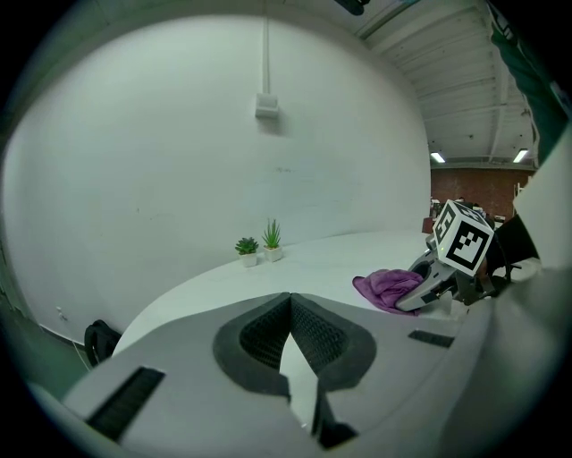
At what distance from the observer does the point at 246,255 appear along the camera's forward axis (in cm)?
38.7

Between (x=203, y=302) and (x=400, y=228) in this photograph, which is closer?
(x=203, y=302)

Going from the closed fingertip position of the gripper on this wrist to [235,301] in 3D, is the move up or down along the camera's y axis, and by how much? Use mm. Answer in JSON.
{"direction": "down", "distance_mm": 108}

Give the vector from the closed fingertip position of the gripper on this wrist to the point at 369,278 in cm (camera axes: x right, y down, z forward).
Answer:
(16.9, 6.1, 14.9)

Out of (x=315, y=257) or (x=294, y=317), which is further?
(x=315, y=257)

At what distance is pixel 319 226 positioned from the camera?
62.7 centimetres

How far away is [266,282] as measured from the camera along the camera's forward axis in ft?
1.073

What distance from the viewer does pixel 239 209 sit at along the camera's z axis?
0.487 meters

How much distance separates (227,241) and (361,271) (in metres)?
0.467

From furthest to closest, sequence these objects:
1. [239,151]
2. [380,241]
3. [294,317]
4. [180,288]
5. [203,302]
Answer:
[380,241] → [239,151] → [180,288] → [203,302] → [294,317]

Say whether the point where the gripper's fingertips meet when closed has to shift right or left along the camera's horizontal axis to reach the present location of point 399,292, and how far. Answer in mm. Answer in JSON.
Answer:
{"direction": "right", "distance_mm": 189}

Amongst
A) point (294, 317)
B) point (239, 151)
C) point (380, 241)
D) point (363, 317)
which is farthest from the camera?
point (380, 241)

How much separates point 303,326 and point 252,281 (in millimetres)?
283

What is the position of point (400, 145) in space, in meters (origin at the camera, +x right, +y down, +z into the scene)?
(0.903, -0.655, 0.799)

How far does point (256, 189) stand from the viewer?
1.627 feet

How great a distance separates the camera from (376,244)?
514mm

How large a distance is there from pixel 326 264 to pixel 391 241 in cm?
38.6

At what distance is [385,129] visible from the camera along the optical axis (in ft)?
2.325

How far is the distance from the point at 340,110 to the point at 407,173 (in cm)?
82.5

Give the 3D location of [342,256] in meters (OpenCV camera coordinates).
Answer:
(0.188, 0.103, 0.444)

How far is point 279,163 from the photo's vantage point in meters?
0.509

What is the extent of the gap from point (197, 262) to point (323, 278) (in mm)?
459

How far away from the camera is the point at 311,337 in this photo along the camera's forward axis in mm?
72

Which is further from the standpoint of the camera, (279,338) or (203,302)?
(203,302)

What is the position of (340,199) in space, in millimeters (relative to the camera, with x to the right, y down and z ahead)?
(259, -135, 647)

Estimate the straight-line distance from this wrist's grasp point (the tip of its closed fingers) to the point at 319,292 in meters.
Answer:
0.204

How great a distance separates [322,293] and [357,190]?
613mm
